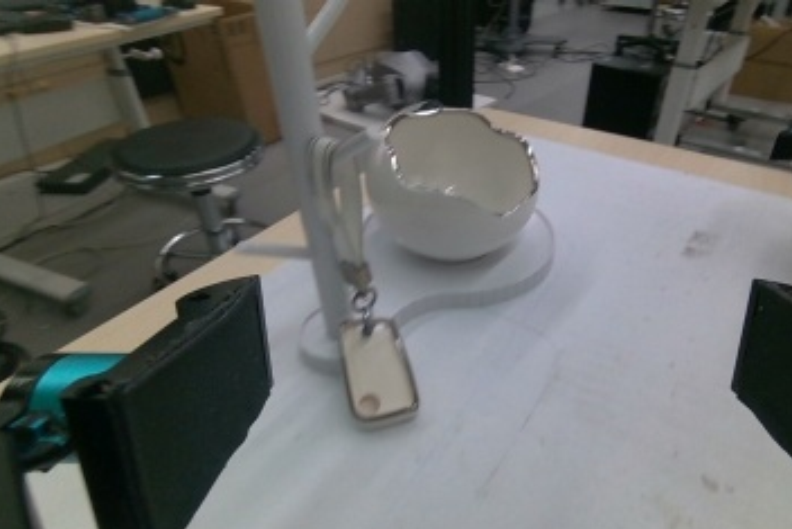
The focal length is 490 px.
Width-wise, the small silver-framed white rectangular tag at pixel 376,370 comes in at 4.0 cm.
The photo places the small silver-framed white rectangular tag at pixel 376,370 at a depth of 30.1 cm.
